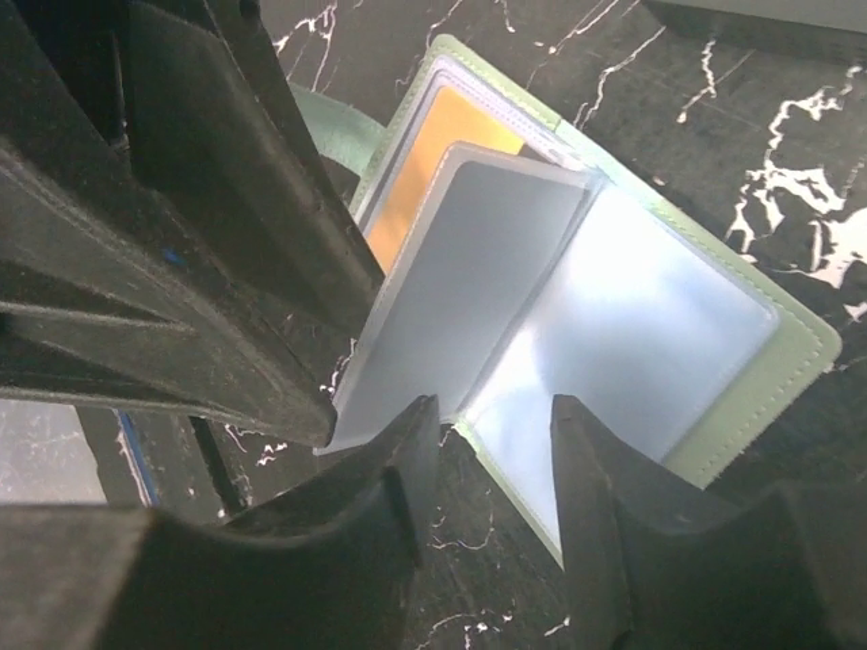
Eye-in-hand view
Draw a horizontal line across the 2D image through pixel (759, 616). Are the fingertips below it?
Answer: no
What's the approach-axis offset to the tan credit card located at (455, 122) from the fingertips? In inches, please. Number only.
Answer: 3.3
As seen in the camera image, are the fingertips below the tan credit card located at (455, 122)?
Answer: yes
